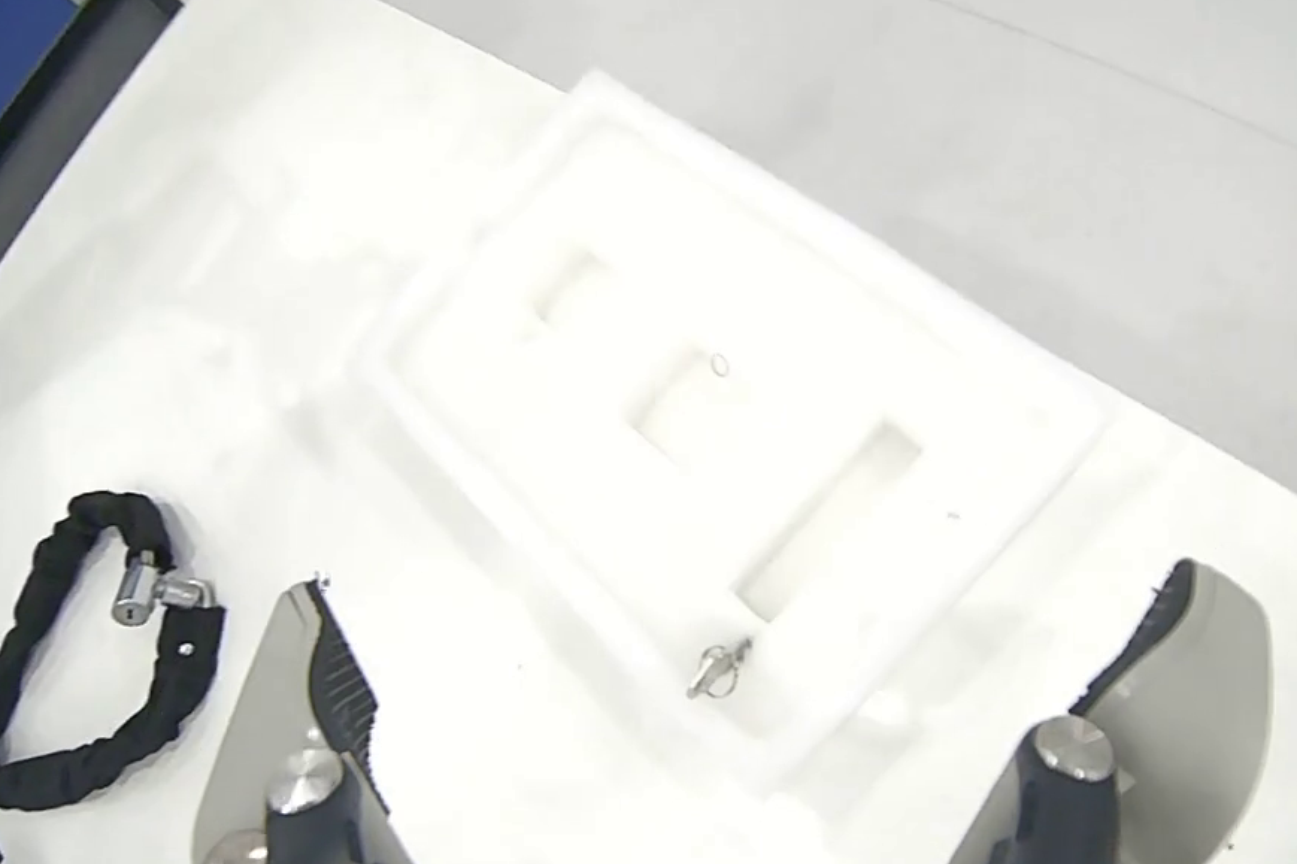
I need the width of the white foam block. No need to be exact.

198 millimeters

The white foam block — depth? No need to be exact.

Looks like 302 millimeters.

